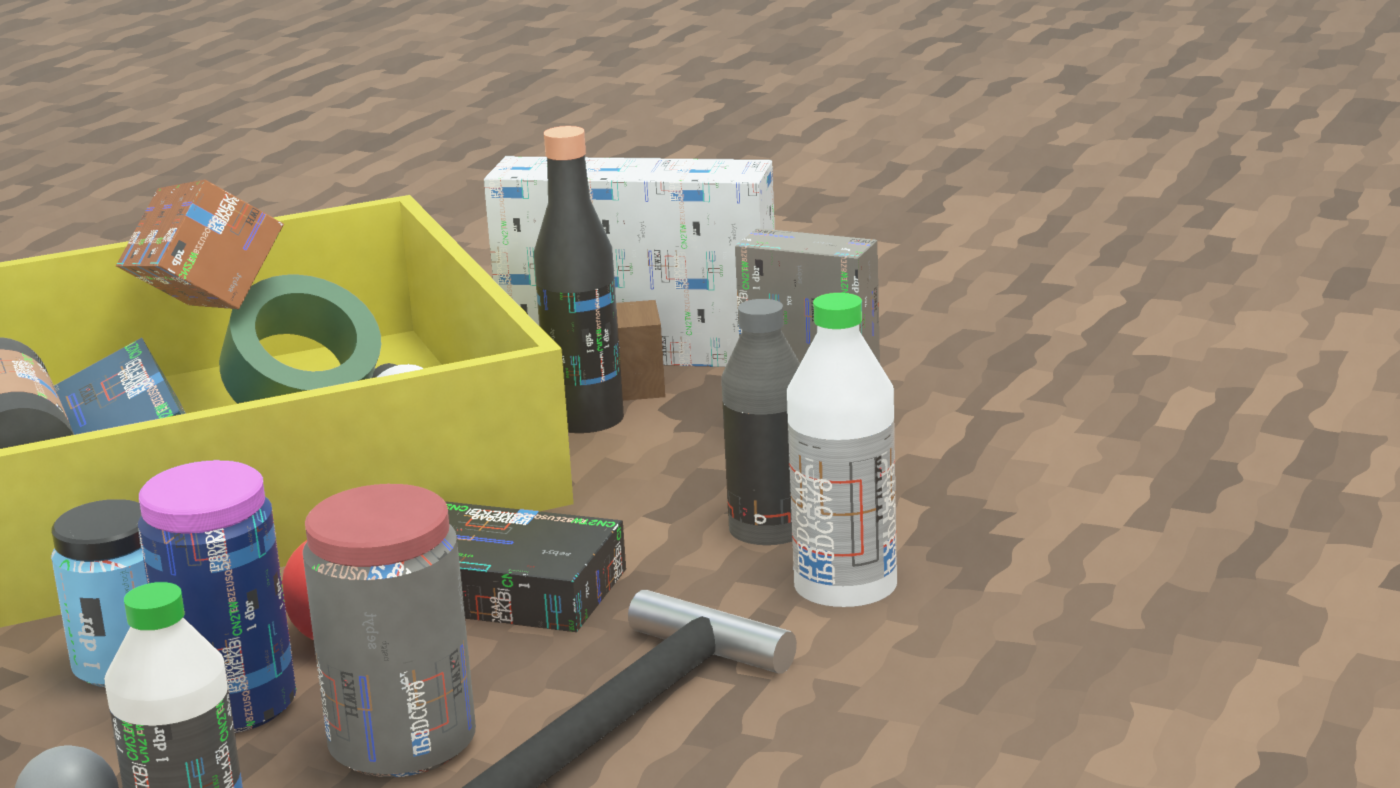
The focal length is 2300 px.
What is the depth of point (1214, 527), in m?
1.564
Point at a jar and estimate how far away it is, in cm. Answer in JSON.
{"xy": [224, 576], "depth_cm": 133.3}
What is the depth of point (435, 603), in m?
1.289
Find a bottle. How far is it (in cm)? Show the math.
Pixel: (758, 426)
Edges: (752, 543), (763, 299)
Size in pixels = sqrt((763 - 752)**2 + (543 - 299)**2) = 244 px
True size ~ 17.0 cm
Depth = focal length * true size / size in pixels = 2300 * 17.0 / 244 = 160.2 cm
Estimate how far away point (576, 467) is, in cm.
170.7
